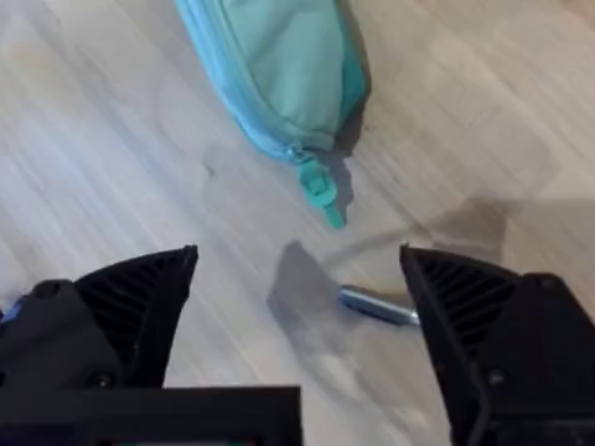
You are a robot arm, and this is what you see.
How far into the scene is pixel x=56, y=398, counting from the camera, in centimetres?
10.1
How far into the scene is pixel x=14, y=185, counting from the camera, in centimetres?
38.2
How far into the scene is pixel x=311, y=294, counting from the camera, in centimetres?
29.3
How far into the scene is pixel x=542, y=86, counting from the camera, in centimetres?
23.9
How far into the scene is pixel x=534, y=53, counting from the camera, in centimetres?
24.0
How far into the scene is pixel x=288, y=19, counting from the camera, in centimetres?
21.2
